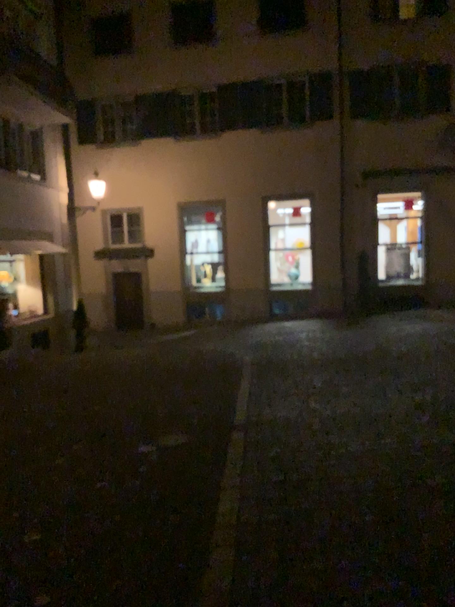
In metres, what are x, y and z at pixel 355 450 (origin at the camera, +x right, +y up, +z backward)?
(1.13, -1.34, -4.48)

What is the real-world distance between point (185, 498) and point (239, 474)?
59 centimetres

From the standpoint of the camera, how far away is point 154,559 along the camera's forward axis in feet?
9.51

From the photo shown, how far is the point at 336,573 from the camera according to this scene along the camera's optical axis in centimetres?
266

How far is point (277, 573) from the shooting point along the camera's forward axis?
2703 millimetres

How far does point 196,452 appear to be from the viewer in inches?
187

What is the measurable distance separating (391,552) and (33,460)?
10.3ft

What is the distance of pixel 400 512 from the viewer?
3316 millimetres

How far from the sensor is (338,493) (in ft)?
12.1

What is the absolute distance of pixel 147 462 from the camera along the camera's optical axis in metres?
4.53

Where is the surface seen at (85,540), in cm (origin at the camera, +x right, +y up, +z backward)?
(-86, -149, -314)

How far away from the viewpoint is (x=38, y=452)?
4.73 m

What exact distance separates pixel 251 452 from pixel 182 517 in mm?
1313

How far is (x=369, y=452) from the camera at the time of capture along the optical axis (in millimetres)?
4395

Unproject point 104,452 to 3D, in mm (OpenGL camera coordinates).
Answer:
(-1136, -1450, -4766)
